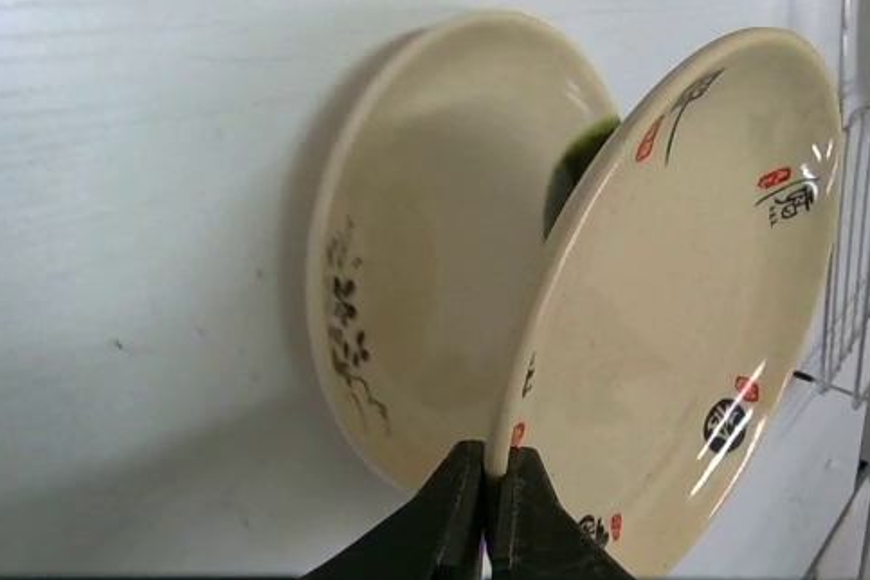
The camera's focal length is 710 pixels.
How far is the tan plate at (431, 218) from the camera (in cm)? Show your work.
Physical size ~ 14.4 cm
Opposite edges: (350, 440), (523, 17)
Apparent size = sqrt((523 - 350)**2 + (440 - 17)**2) = 457 px
Distance from the camera = focal length * physical size / apparent size = 710 * 14.4 / 457 = 22.4 cm
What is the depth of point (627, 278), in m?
0.183
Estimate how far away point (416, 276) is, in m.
0.214
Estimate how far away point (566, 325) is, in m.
0.171
